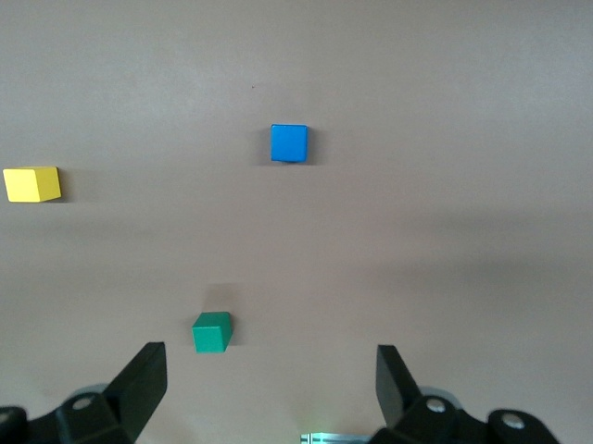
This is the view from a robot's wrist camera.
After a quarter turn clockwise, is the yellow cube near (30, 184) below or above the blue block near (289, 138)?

above

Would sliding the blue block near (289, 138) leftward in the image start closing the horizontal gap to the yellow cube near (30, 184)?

yes

